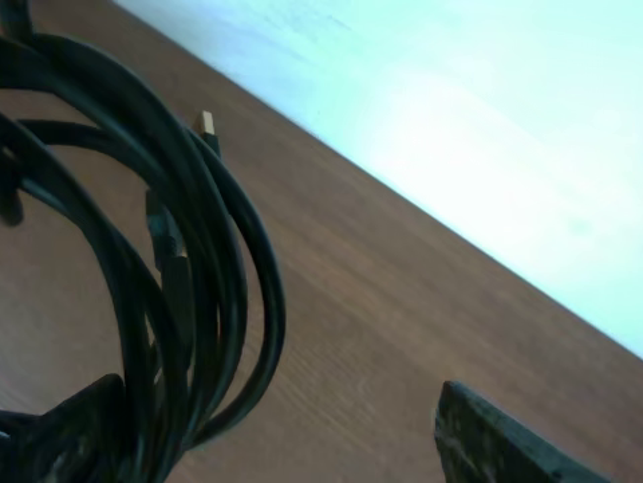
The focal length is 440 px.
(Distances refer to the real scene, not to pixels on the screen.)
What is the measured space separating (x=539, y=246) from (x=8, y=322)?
500 millimetres

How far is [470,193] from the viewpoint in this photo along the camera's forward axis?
44.2 centimetres

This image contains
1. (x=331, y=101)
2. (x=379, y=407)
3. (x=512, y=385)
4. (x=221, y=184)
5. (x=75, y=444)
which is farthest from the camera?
(x=331, y=101)

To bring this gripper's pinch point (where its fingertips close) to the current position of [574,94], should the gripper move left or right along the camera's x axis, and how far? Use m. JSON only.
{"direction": "right", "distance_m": 0.184}

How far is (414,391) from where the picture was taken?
1.341ft

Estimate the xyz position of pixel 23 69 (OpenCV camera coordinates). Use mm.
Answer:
(-55, -32, 76)

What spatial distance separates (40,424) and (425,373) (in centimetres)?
39.2

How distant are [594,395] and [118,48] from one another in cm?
65.6

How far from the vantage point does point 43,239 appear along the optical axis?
0.403 metres

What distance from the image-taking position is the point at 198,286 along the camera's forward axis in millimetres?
94

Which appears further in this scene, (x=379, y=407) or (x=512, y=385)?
(x=512, y=385)

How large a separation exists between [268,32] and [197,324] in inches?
16.53

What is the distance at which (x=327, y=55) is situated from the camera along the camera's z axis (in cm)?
42.1

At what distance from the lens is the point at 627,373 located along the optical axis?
0.457 meters

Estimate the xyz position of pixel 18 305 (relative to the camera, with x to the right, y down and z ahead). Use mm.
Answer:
(-277, 58, 372)

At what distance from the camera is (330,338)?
415 millimetres

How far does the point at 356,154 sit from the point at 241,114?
0.146 m

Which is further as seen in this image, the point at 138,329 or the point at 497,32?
the point at 497,32

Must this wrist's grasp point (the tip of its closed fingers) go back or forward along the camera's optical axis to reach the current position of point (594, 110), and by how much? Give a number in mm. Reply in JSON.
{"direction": "forward", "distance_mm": 223}

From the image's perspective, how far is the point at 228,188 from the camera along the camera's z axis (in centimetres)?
9.3

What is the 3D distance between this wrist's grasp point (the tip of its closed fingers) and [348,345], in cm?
32.9

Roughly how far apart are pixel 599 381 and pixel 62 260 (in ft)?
1.761

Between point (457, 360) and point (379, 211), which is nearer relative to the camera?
point (457, 360)

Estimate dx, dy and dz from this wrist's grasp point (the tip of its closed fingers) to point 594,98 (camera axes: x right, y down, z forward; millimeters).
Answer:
(194, -133, 217)

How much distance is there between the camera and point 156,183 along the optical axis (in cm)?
8.4

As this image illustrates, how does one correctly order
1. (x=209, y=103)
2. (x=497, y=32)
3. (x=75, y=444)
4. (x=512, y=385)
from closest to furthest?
(x=75, y=444) < (x=497, y=32) < (x=512, y=385) < (x=209, y=103)

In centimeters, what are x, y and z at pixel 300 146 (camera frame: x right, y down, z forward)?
(-2.5, -11.0, 50.8)
